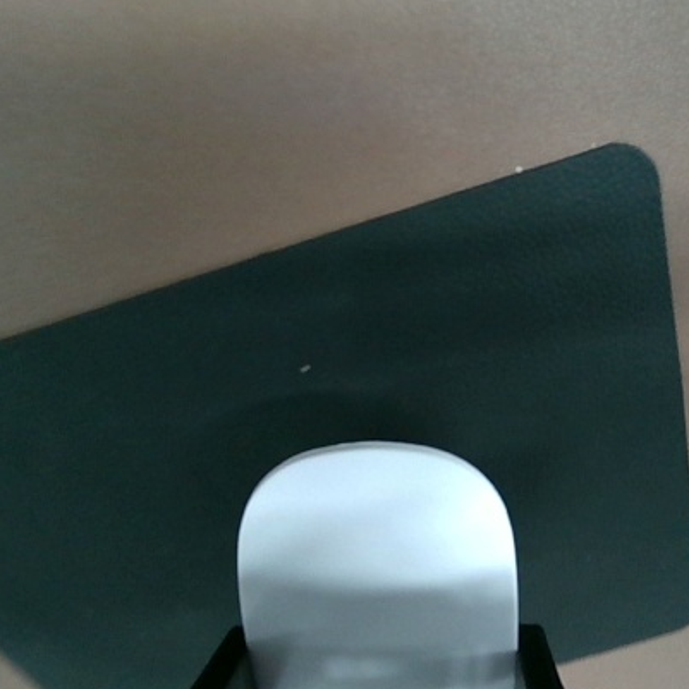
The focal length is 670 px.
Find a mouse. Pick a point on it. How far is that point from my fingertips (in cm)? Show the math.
Where the fingertips would meet: pixel (388, 656), depth ≈ 16.4 cm
Mouse: pixel (377, 547), depth ≈ 13.7 cm
Forward = object depth − fingertip depth = 13.7 − 16.4 = -2.7 cm
Right of the fingertips ≈ 0.0 cm
Down from the fingertips ≈ -3.3 cm
Distance = √(forward² + right² + down²) = √((-2.7)² + 0.0² + (-3.3)²) = 4.3 cm
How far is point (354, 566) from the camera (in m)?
0.138
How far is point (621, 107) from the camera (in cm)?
14.2
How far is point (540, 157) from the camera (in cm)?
14.5
